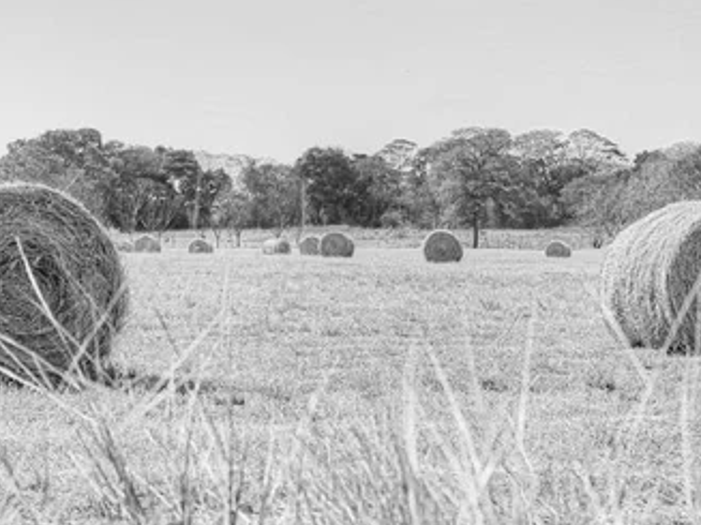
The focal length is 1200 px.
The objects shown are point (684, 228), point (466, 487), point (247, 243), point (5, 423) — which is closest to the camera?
point (466, 487)

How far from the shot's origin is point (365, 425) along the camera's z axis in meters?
2.44

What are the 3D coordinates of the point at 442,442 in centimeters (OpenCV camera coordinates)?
(14, 28, 187)

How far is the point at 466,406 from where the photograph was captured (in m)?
7.55

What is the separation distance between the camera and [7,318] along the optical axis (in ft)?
35.4

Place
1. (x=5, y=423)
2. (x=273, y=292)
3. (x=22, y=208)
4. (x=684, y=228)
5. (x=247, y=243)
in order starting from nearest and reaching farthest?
(x=5, y=423) < (x=22, y=208) < (x=684, y=228) < (x=273, y=292) < (x=247, y=243)

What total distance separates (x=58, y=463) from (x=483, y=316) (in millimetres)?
13030

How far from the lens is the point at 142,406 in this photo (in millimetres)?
2062

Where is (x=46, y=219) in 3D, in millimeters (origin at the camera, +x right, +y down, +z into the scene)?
(-2759, -388, 10935)

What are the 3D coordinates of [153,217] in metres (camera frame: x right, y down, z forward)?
(-1.00, -0.23, 6.09)

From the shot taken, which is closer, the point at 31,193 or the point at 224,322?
the point at 224,322

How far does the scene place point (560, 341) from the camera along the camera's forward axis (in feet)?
45.6

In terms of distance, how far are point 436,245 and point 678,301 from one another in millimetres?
35200

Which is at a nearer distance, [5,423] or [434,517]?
[434,517]

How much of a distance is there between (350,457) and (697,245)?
41.2ft

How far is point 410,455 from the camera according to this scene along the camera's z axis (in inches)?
72.1

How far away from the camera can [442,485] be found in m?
2.15

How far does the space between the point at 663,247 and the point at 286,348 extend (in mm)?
4775

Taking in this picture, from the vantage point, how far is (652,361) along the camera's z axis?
12.4 m

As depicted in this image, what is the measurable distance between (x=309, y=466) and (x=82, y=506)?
9.50 feet

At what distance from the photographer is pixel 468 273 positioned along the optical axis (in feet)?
115

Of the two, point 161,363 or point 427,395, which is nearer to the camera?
point 427,395

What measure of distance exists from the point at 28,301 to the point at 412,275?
21.4 metres
